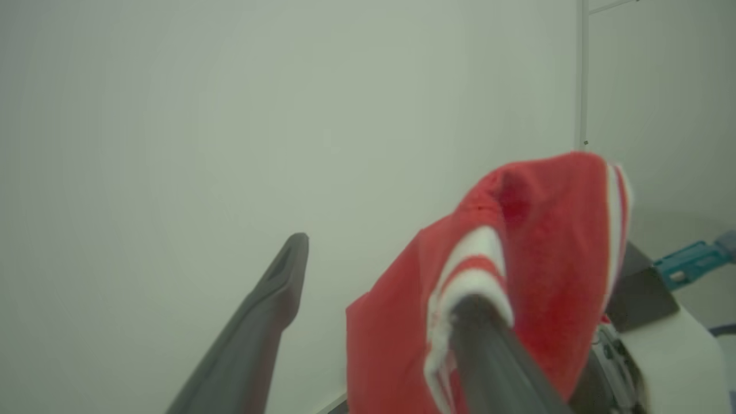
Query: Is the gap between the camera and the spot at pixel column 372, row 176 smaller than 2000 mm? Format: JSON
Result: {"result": true}
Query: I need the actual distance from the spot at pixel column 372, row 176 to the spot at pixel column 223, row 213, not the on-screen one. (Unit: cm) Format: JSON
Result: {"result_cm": 36.8}
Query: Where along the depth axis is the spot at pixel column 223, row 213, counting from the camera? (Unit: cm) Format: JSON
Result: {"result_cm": 53.1}
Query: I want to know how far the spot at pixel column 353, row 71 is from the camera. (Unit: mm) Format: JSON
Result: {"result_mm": 645}
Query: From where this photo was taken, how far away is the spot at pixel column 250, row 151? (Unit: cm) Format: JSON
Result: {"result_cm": 54.3}
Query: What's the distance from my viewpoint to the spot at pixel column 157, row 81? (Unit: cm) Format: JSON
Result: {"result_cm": 43.6}
